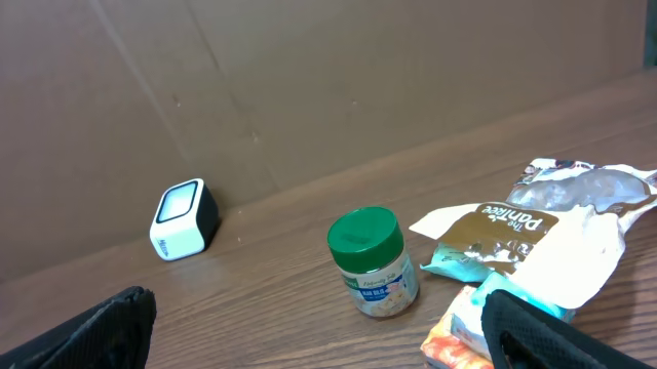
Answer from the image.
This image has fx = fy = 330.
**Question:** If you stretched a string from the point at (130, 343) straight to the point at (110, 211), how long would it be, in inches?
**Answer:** About 29.5 in apart.

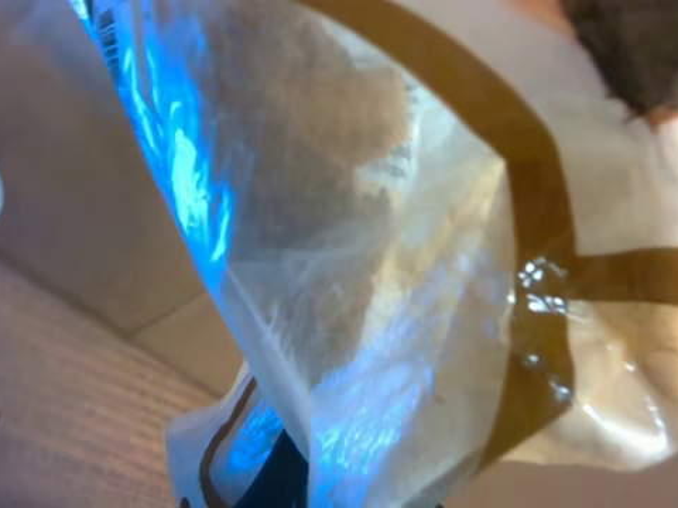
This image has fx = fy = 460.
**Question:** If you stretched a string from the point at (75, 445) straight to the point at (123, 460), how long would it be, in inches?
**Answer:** About 1.1 in apart.

